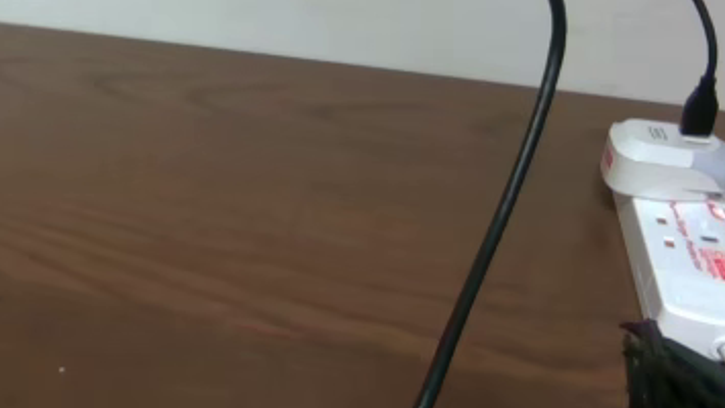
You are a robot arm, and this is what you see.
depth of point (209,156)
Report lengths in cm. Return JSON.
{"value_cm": 46.5}
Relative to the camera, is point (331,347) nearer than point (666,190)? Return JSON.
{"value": true}
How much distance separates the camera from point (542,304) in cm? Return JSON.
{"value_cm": 36.7}
